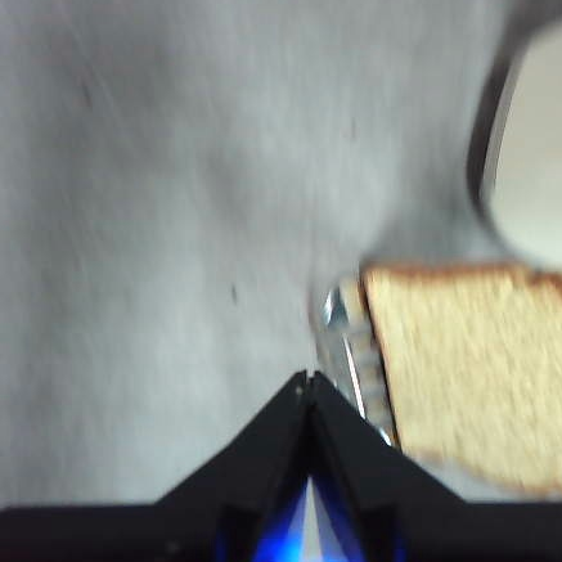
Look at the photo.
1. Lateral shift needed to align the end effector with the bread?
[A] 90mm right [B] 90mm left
[A] 90mm right
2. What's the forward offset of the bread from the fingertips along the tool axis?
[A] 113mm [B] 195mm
[A] 113mm
